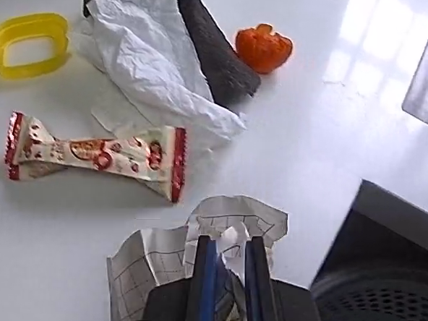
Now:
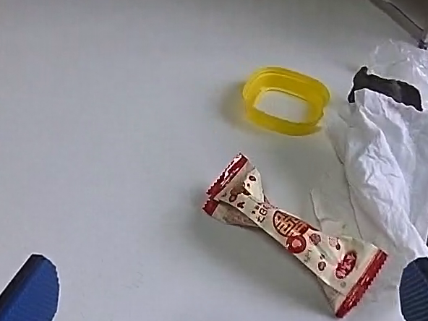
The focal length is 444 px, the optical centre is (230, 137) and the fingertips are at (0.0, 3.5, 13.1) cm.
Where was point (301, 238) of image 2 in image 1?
[103, 154]
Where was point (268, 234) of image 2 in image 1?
[75, 166]
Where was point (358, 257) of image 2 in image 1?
[161, 144]
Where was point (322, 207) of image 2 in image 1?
[107, 119]
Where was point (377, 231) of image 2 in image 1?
[165, 113]
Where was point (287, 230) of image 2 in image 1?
[88, 153]
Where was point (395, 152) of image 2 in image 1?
[147, 40]
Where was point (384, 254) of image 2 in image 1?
[181, 129]
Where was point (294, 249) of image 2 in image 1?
[104, 166]
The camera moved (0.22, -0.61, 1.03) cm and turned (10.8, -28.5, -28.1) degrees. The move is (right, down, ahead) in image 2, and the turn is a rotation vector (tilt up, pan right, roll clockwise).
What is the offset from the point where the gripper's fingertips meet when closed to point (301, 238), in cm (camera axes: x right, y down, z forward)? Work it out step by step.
Match in image 1: (103, 154)
Lens distortion: too large to triangulate
Estimated depth ≈ 25.0 cm
Right of the camera ≈ 4.1 cm
Down from the camera ≈ 5.8 cm
Offset = (right, down, depth) − fingertips = (4.1, 5.8, 25.0) − (0.0, 3.5, 13.1) = (4.1, 2.3, 11.9) cm
Would closing now pinch that exact spot? no
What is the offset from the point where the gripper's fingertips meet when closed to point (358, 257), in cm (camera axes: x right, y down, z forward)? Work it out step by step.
Match in image 1: (161, 144)
Lens distortion: too large to triangulate
Estimated depth ≈ 25.1 cm
Right of the camera ≈ 7.6 cm
Down from the camera ≈ 7.2 cm
Offset = (right, down, depth) − fingertips = (7.6, 7.2, 25.1) − (0.0, 3.5, 13.1) = (7.6, 3.7, 12.0) cm
Would closing now pinch that exact spot? no
